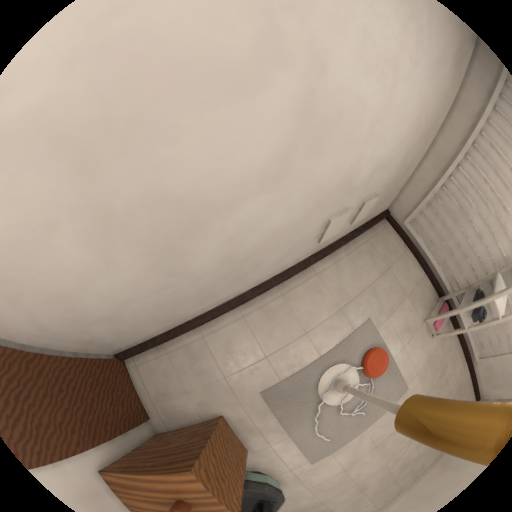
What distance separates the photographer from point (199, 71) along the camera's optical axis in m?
0.204

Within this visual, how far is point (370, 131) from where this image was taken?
0.543m

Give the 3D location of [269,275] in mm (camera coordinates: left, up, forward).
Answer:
(-102, -147, 1419)

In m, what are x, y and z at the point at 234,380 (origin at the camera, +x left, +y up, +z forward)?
(0.162, -0.937, 1.203)

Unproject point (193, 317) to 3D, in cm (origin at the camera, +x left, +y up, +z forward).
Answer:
(48.1, -47.3, 134.6)

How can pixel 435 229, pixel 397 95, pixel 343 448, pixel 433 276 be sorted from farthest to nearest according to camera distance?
pixel 433 276 → pixel 435 229 → pixel 343 448 → pixel 397 95

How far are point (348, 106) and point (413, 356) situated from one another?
2.008 meters

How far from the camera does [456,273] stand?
3.680ft

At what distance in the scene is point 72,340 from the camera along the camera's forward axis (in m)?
0.639

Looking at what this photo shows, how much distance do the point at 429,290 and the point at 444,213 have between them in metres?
0.859

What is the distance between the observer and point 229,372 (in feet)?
4.038

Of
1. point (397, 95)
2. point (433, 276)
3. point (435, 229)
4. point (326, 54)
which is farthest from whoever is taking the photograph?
point (433, 276)

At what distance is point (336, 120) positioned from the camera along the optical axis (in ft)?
1.447

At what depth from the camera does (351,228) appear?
1.591 meters

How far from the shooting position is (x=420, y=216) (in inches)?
54.11

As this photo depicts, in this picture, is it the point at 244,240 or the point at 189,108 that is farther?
the point at 244,240

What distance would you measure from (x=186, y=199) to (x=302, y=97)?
396 mm

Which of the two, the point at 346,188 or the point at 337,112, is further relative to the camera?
the point at 346,188

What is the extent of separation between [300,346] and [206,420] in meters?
0.974

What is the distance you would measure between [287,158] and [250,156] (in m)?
0.132

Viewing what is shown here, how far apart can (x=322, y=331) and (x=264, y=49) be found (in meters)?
1.599

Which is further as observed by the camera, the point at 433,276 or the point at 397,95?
the point at 433,276

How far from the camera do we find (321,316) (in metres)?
1.403
